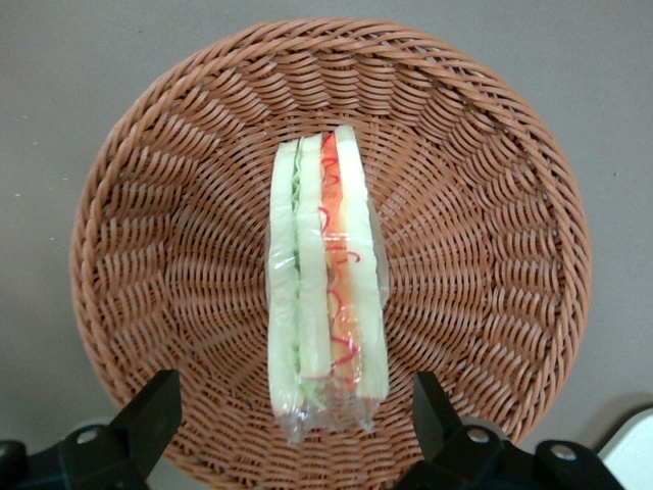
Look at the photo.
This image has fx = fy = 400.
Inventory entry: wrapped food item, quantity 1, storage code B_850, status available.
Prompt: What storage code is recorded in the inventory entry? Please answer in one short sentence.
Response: The recorded storage code is B_850.

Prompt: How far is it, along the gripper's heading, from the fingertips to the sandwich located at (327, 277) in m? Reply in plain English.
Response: The forward offset of the sandwich located at (327, 277) from the gripper's fingertips along the gripper's axis is 0.014m.

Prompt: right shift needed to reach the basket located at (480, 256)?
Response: Yes.

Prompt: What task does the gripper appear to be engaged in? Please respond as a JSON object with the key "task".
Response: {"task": "picking up or placing a wrapped sandwich"}

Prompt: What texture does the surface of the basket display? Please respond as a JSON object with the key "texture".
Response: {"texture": "woven wicker"}

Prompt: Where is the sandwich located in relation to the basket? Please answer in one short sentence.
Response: The sandwich is lying inside the basket.

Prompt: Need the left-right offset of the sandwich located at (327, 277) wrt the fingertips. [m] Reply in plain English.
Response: Measured sideways from the fingers, the position of the sandwich located at (327, 277) is 0.011m to the right.

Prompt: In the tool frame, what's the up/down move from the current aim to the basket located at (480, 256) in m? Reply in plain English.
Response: On the wrist cam picture, the basket located at (480, 256) is away from where the fingers aim, vertically, by 0.031m up.

